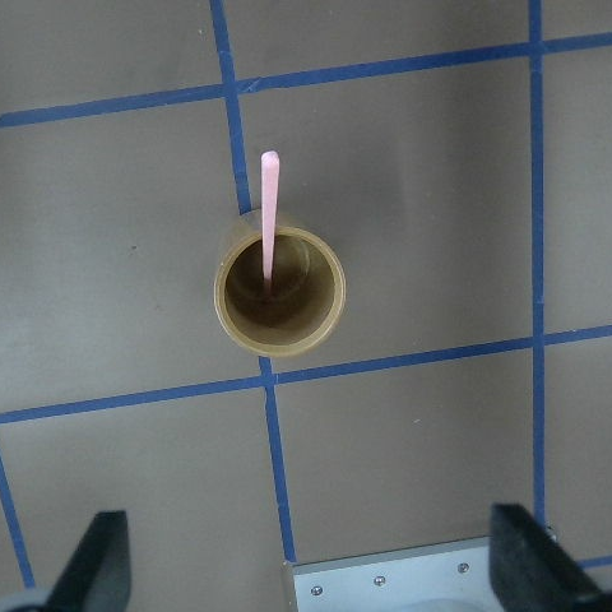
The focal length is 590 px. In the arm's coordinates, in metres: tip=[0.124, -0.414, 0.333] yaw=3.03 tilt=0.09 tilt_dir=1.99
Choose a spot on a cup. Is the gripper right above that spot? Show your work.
Cup: at (291, 321)
Going straight down, the gripper lands at: (258, 305)
Offset right in the picture ≈ 0.022 m
Offset up in the picture ≈ -0.005 m
Picture right, in the arm's axes = (cos(yaw), sin(yaw)) = (cos(3.03), sin(3.03)) = (-0.994, 0.111)
Picture up, in the arm's axes = (-sin(yaw), cos(yaw)) = (-0.111, -0.994)
Move = offset right × picture right + offset up × picture up = 0.022 × (-0.994, 0.111) + (-0.005) × (-0.111, -0.994) = (-0.021, 0.007) m
Goal = tip + move = (0.124, -0.414) + (-0.021, 0.007) = (0.103, -0.407) m
Length of the move = √((-0.021)² + 0.007²) = 0.022 m
Lined up (within 0.02 m)? 0.022 ≥ 0.02, so no
